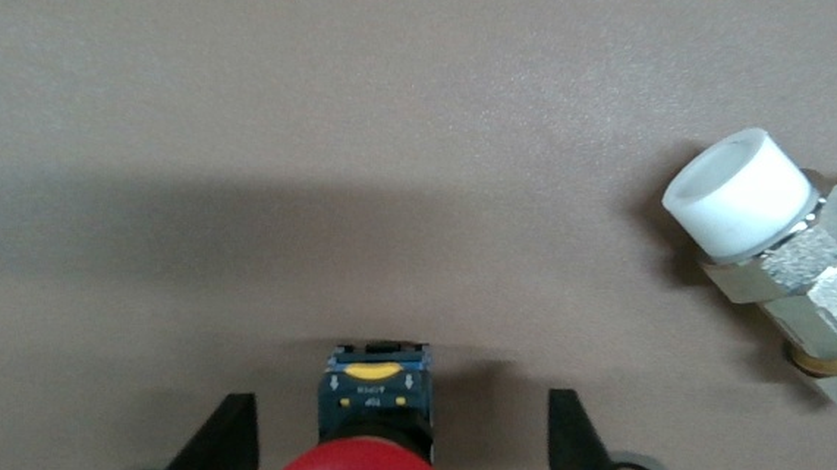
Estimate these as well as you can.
In this wrist-cam shot, is the white-capped fitting seen at (x=802, y=264) right of the fingers? (Y/N)
Y
